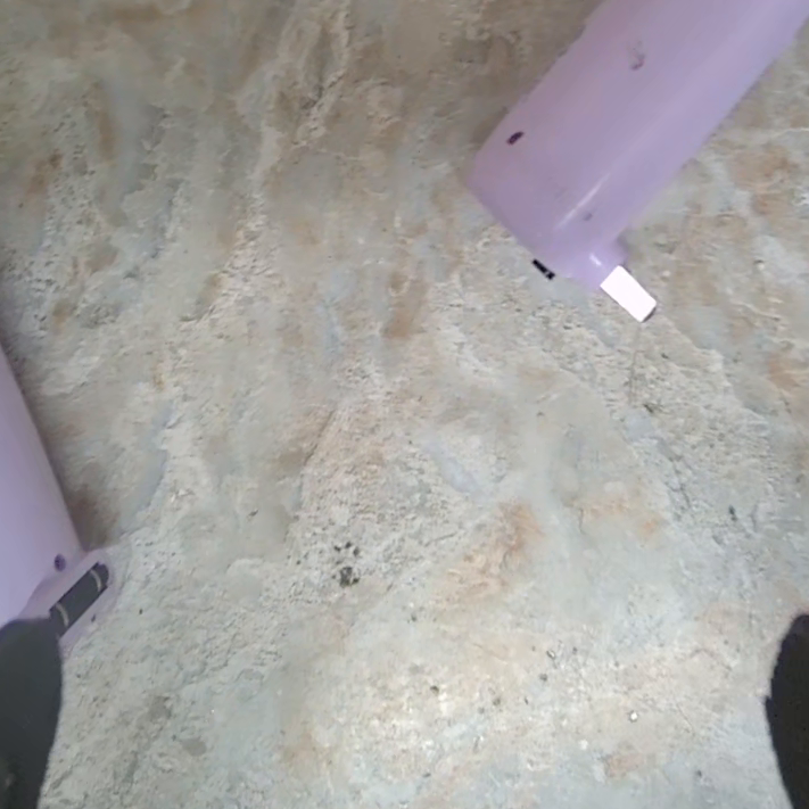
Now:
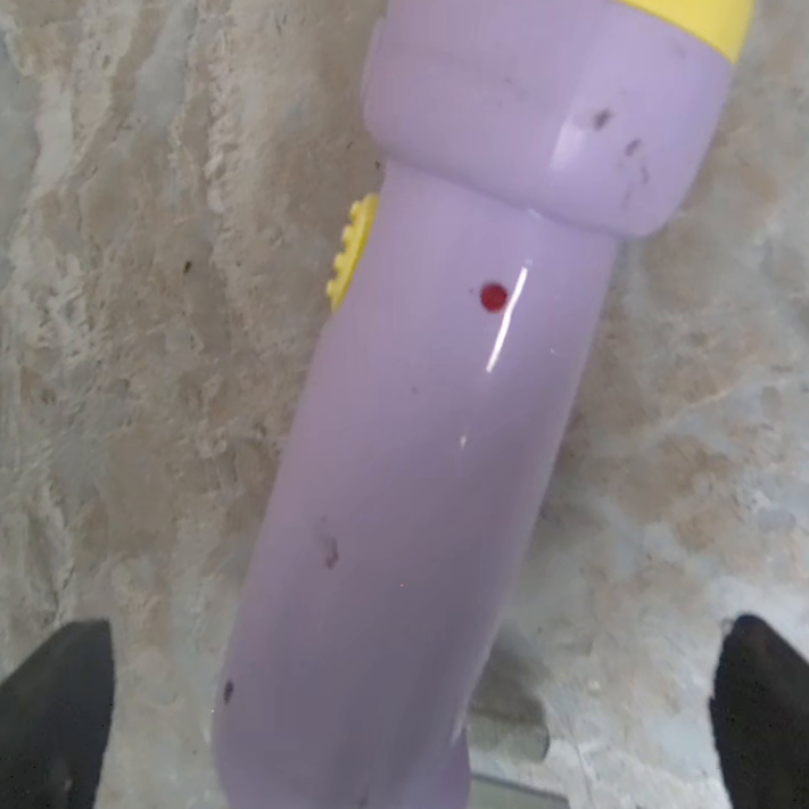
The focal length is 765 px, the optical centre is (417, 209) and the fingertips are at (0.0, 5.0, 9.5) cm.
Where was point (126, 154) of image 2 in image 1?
out of view
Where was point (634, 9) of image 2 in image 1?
out of view
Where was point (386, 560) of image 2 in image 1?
[665, 79]
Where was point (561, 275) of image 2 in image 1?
out of view
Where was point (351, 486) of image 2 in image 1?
[664, 30]
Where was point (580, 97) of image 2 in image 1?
out of view
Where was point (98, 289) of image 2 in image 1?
out of view
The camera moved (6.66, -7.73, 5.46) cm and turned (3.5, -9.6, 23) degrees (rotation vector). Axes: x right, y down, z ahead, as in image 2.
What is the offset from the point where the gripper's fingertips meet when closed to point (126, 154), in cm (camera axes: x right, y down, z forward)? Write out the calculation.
Same point in image 1: out of view, so can't triangulate
Estimated depth ≈ 13.6 cm
Right of the camera = (x − centre x) × depth ÷ focal length = (126 − 417) × 13.6 ÷ 765 = -5.2 cm
Down from the camera = (y − centre y) × depth ÷ focal length = (154 − 209) × 13.6 ÷ 765 = -1.0 cm
From the fingertips = (right, down, depth) − fingertips = (-5.2, -1.0, 13.6) − (0.0, 5.0, 9.5) = (-5.2, -6.0, 4.1) cm
Would closing now pinch that exact spot? no
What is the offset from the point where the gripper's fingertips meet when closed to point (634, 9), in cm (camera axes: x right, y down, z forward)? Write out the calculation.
Same point in image 1: out of view, so can't triangulate
Estimated depth ≈ 8.5 cm
Right of the camera = (x − centre x) × depth ÷ focal length = (634 − 417) × 8.5 ÷ 765 = 2.4 cm
Down from the camera = (y − centre y) × depth ÷ focal length = (9 − 209) × 8.5 ÷ 765 = -2.2 cm
From the fingertips = (right, down, depth) − fingertips = (2.4, -2.2, 8.5) − (0.0, 5.0, 9.5) = (2.4, -7.2, -1.0) cm
Would closing now pinch that exact spot? no
